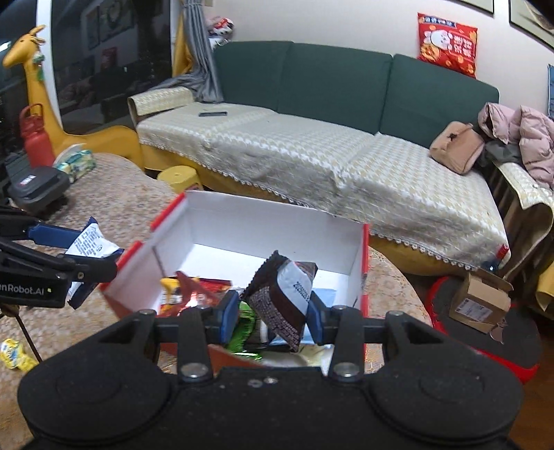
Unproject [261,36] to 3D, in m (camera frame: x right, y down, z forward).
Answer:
(-0.077, -1.399, 1.411)

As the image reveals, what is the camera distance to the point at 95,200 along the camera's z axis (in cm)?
56.0

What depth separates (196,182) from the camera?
1.259 metres

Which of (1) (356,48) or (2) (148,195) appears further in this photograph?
(1) (356,48)

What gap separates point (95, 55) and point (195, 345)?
2.155 meters

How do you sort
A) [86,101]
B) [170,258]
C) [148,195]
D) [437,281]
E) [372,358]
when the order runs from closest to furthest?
[372,358] < [170,258] < [148,195] < [437,281] < [86,101]

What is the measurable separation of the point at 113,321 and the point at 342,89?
4.720ft

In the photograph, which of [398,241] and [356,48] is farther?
[356,48]

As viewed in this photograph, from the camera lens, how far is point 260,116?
1.306 meters

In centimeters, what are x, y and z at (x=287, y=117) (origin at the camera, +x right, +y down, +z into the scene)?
(8.0, -66.7, 133.6)

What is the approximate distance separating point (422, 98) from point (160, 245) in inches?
53.02

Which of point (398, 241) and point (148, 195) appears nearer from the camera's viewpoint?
point (148, 195)

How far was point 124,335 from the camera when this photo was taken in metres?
0.074

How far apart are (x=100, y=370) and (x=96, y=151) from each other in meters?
1.536

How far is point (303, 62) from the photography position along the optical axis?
4.134ft

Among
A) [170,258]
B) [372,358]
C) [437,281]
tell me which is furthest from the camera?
[437,281]

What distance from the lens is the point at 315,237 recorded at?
36.8 centimetres

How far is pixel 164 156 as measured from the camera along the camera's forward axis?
1.318 meters

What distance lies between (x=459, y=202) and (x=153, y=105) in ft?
5.634

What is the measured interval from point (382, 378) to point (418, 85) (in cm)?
143.6

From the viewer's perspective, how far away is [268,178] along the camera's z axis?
3.356 feet

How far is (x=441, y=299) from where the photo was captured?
0.746 m

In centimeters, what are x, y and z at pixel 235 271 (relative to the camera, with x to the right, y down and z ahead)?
(-5.8, 5.4, 39.9)
